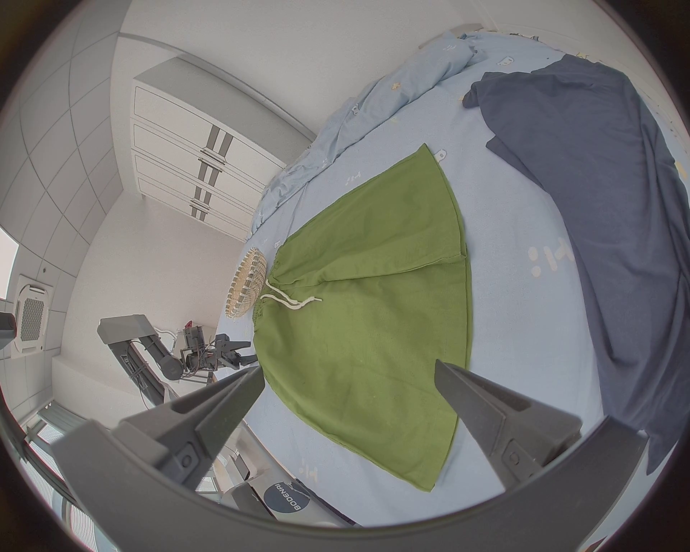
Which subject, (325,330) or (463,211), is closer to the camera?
(463,211)

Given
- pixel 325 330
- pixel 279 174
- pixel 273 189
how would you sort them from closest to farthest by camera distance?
1. pixel 325 330
2. pixel 273 189
3. pixel 279 174

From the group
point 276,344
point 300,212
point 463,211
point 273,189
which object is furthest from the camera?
point 273,189

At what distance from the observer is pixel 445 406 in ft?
0.467

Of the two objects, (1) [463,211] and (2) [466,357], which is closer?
(2) [466,357]

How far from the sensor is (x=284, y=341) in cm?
36.1

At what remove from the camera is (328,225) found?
1.165 feet

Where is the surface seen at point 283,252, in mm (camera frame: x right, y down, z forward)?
(-167, -65, 492)

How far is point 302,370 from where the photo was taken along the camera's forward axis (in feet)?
0.980

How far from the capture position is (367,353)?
0.756 ft

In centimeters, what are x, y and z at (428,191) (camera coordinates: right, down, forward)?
(13.0, -13.1, 25.5)

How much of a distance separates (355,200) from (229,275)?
332.9cm

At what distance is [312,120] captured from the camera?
133.5 cm

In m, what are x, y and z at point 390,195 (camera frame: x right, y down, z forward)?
(0.080, -0.139, 0.300)

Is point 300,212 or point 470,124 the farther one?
point 300,212

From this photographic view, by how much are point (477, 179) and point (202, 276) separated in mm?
3627

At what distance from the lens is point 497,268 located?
0.525 feet

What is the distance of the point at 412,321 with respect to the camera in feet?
0.672

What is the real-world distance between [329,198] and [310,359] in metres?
0.424

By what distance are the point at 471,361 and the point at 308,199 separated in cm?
66.1

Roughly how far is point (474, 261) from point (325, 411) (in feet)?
0.893

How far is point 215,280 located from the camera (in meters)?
2.860

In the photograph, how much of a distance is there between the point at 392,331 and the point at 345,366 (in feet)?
0.292
